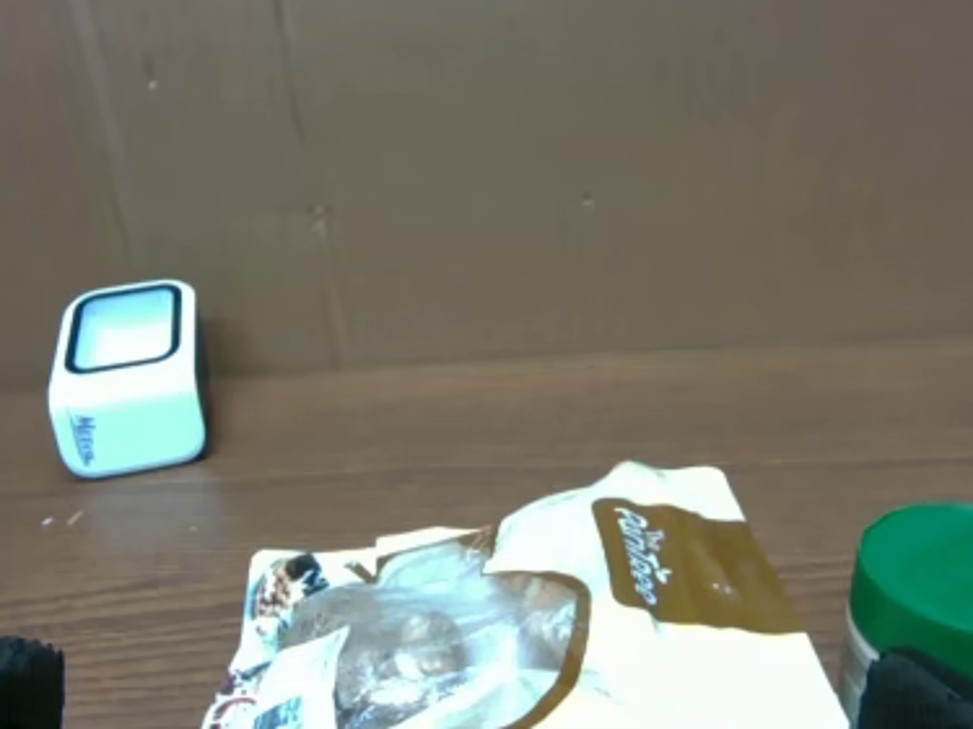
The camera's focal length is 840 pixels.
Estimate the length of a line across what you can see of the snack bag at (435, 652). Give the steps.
True span ≈ 21.4 cm
Opposite edges: (221, 687), (785, 597)
Span in pixels = √((785 - 221)² + (687 - 597)²) = 571 px
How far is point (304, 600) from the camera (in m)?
0.37
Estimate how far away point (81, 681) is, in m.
0.37
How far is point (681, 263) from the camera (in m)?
0.59
